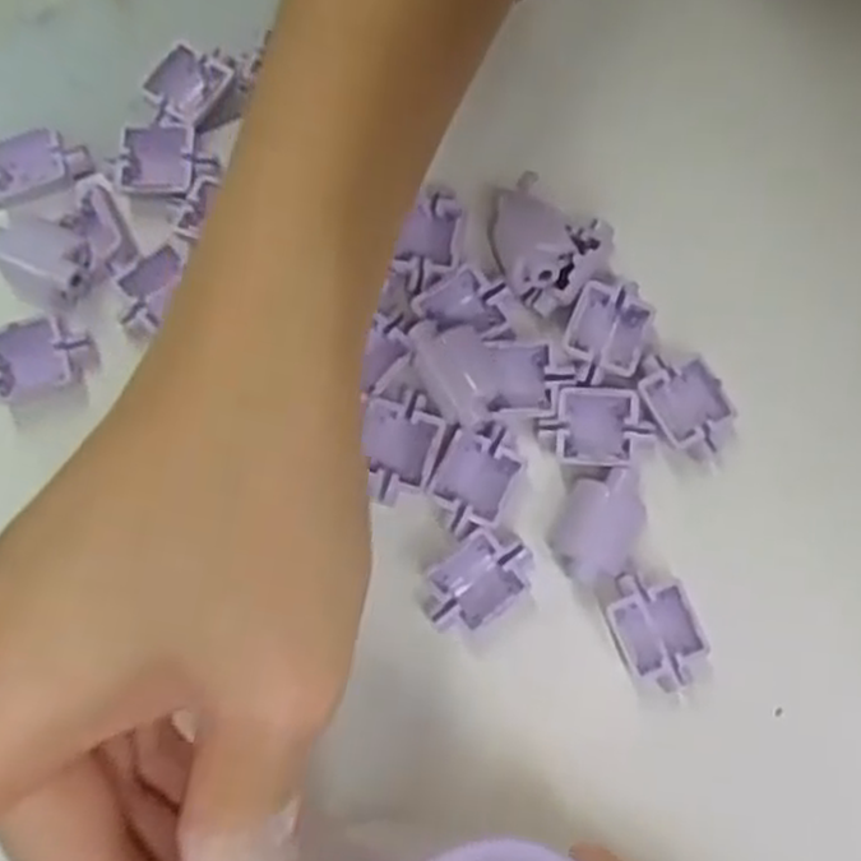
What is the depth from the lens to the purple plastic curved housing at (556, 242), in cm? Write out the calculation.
Edge pixels: (496, 189), (574, 301)
Actual size across the view ≈ 3.5 cm
Size in the image = sqrt((574 - 496)^2 + (301 - 189)^2) = 136 px
Focal length ≈ 970 px
Distance = focal length * actual size / size in the image = 970 * 3.5 / 136 = 25.0 cm
